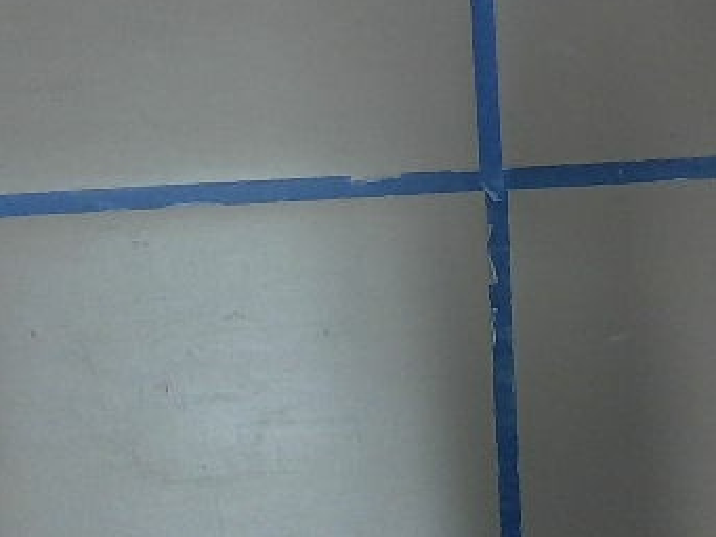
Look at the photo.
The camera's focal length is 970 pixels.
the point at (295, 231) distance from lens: 17.1 inches
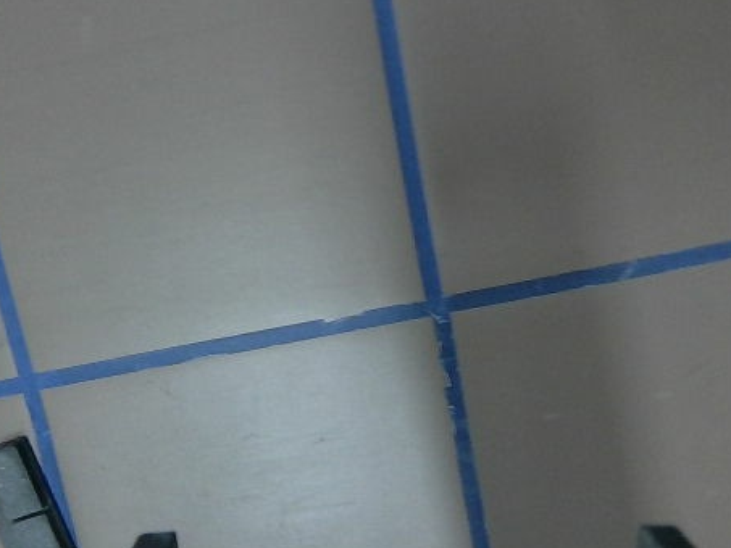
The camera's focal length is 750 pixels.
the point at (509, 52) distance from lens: 15.6 inches
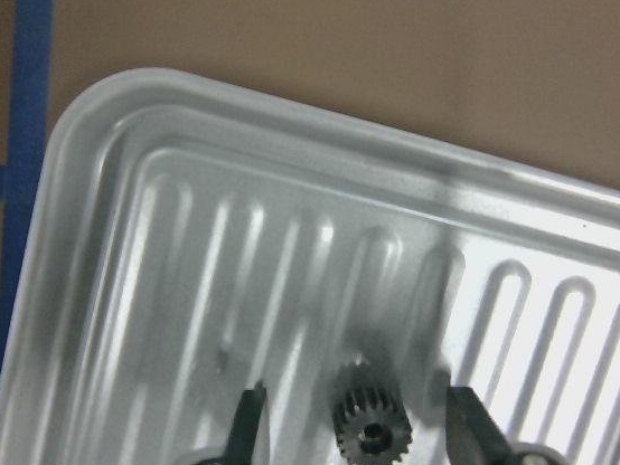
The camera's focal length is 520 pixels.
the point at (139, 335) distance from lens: 6.0 inches
